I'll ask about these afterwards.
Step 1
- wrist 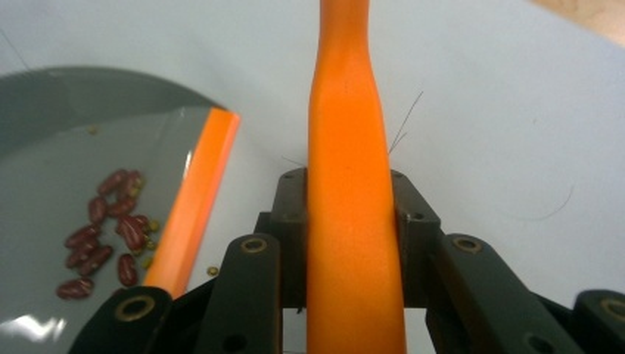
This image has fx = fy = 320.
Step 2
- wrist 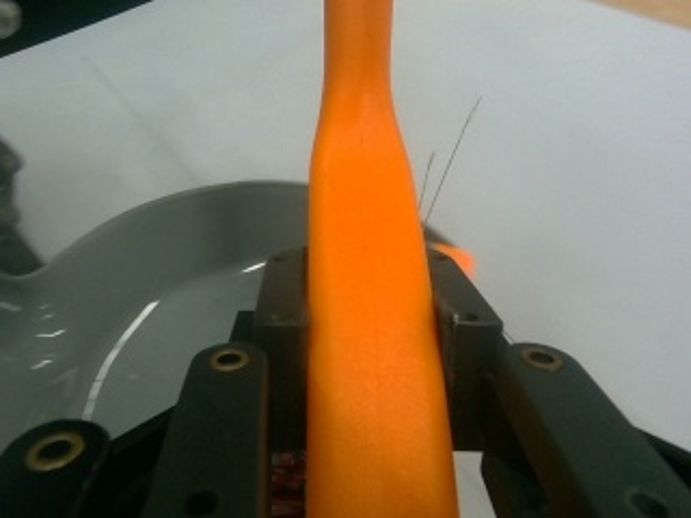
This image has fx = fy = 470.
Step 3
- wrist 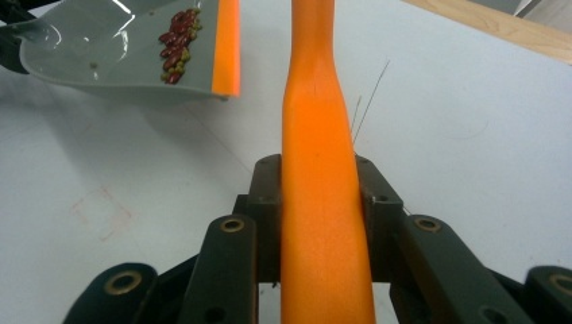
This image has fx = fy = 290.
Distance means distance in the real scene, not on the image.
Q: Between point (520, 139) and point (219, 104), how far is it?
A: approx. 25.1 cm
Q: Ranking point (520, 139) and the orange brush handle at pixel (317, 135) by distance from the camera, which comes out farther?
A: point (520, 139)
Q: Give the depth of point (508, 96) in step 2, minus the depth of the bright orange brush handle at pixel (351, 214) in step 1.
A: 18.7 cm
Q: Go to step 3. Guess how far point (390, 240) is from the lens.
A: approx. 7.9 cm
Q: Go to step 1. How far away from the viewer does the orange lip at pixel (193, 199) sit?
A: approx. 15.7 cm
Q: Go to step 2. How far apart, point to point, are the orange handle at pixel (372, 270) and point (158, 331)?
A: approx. 12.9 cm
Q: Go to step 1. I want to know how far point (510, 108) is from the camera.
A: approx. 19.1 cm
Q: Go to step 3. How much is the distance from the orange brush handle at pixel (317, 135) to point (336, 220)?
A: approx. 2.9 cm
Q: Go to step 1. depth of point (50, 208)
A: approx. 16.2 cm
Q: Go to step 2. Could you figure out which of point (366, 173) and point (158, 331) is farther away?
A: point (158, 331)
